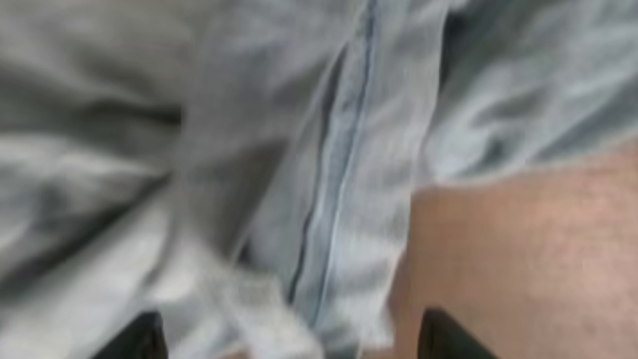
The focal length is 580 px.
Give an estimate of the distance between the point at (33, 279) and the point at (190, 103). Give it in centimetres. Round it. 7 centimetres
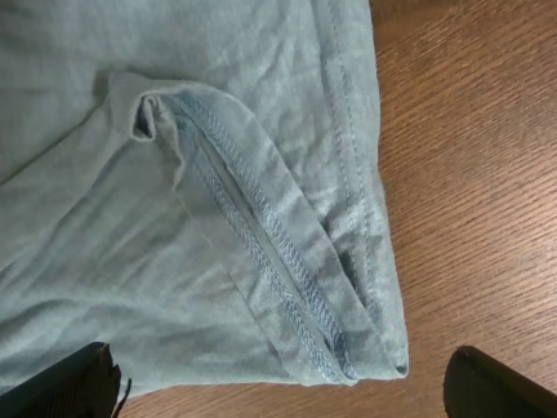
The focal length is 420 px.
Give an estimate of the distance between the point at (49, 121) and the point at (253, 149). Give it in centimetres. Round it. 9 centimetres
